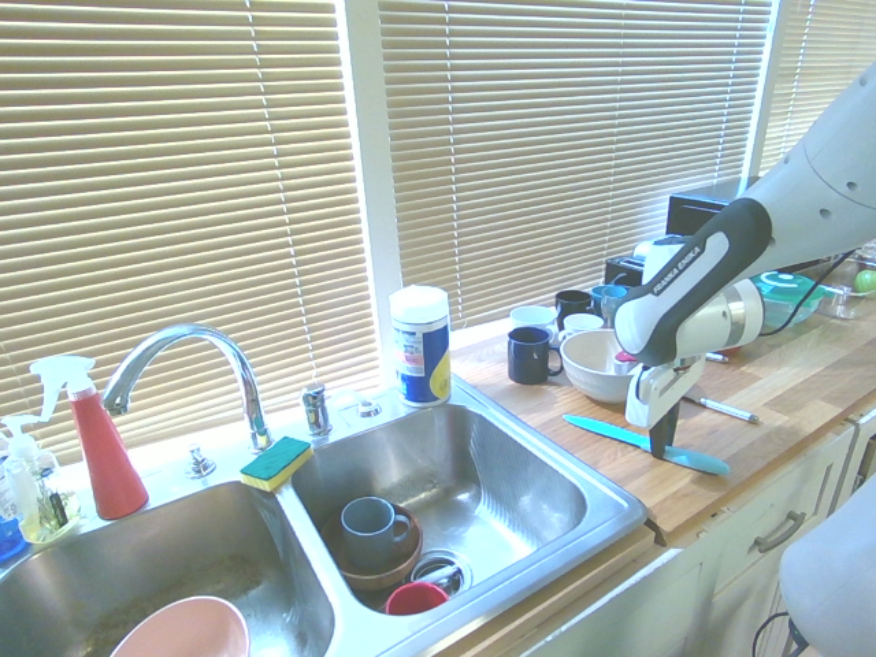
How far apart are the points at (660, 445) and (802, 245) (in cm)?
44.2
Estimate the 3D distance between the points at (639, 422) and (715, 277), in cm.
28.8
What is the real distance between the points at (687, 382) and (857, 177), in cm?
46.0
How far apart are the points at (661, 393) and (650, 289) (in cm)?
22.2
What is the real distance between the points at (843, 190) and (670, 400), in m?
0.415
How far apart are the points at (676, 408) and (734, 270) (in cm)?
38.2
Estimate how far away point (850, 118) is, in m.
0.420
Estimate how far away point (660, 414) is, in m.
0.782
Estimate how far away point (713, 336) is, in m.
0.642
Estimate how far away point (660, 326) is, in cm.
61.5
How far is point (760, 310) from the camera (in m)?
0.647
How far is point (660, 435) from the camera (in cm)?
83.6
